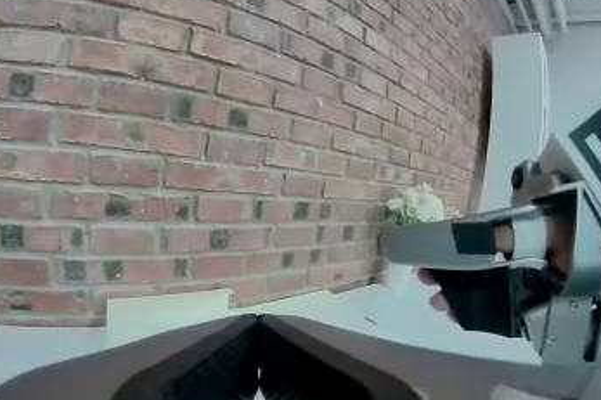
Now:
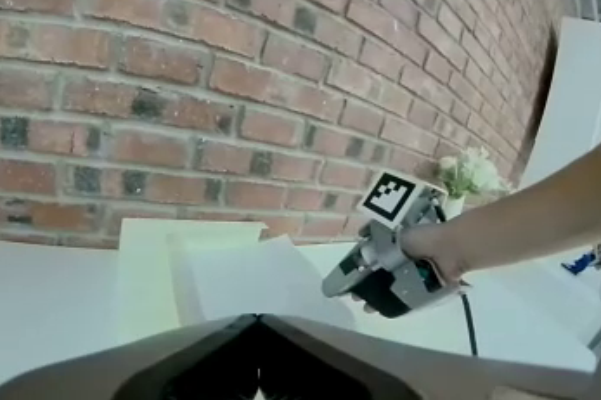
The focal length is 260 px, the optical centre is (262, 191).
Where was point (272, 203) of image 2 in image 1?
[235, 270]
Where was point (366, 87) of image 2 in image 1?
[301, 159]
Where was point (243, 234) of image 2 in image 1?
[214, 300]
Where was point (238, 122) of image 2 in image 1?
[194, 209]
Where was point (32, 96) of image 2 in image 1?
[24, 208]
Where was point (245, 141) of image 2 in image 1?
[202, 224]
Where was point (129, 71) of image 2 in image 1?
[100, 182]
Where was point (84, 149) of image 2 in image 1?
[70, 247]
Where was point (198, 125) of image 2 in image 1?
[161, 217]
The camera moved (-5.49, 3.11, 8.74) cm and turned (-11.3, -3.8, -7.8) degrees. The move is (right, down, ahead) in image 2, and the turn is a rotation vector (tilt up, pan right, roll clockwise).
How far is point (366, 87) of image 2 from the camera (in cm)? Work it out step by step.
Match in image 1: (301, 159)
Lens distortion: too large to triangulate
Depth by eye ≈ 45.5 cm
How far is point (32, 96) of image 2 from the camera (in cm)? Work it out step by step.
Match in image 1: (24, 208)
Lens distortion: too large to triangulate
Depth by eye ≈ 25.6 cm
